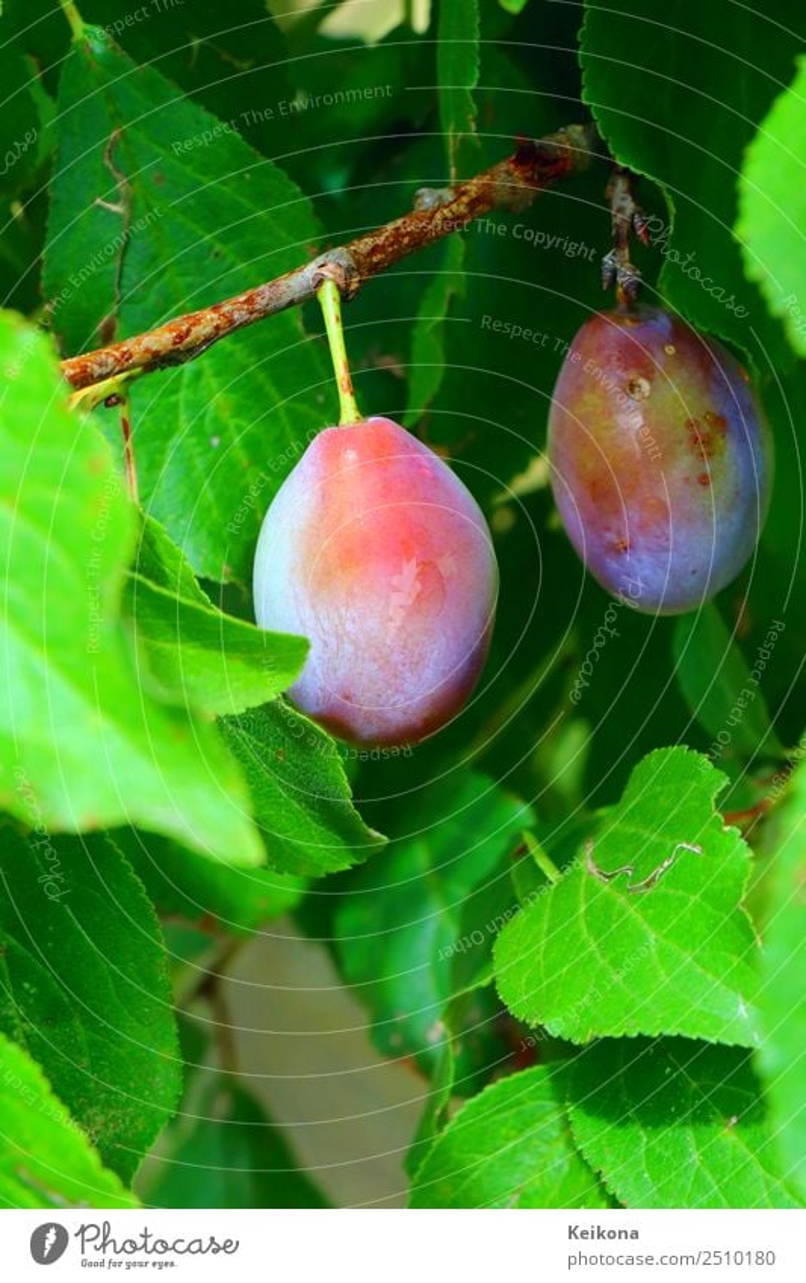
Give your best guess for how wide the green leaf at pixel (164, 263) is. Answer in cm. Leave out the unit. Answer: 3.9
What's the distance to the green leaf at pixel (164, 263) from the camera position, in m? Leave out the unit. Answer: 0.304
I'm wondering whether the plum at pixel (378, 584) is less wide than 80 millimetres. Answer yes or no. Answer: yes
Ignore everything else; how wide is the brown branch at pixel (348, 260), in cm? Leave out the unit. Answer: 0.6
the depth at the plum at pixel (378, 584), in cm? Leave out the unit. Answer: 26.0
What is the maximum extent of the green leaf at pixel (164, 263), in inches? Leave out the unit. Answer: 3.3
